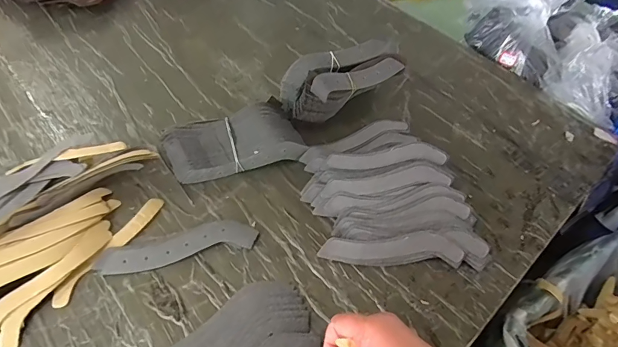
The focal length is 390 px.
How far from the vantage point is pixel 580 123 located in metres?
0.601

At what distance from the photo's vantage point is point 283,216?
1.553 ft

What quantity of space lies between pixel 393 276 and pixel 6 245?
412 millimetres

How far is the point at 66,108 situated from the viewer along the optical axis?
55.4cm

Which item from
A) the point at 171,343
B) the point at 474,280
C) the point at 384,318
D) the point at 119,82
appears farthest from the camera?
the point at 119,82

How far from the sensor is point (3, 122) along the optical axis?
1.727 feet

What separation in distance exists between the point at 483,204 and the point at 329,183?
20.2 centimetres

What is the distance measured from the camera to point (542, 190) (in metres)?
0.510

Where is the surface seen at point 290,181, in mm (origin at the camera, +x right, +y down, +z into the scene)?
(-24, 11, 507)

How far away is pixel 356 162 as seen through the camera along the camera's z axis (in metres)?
0.502

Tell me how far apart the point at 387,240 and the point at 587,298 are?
46.5 cm

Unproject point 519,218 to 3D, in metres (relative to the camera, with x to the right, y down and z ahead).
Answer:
(0.262, 0.056, 0.487)

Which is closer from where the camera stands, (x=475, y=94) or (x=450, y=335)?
(x=450, y=335)

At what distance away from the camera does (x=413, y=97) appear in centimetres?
61.6

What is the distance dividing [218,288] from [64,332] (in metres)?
0.148

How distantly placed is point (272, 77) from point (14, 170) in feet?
1.203

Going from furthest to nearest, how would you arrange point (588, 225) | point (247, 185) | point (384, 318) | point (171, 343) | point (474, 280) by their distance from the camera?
point (588, 225) → point (247, 185) → point (474, 280) → point (171, 343) → point (384, 318)

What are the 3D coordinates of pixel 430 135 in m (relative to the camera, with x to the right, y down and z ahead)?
(0.177, -0.055, 0.569)

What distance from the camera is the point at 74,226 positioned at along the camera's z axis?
0.432 m

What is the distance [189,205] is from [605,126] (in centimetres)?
61.6

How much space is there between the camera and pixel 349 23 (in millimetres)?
732

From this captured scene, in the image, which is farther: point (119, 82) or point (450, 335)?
point (119, 82)

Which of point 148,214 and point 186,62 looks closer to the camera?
point 148,214
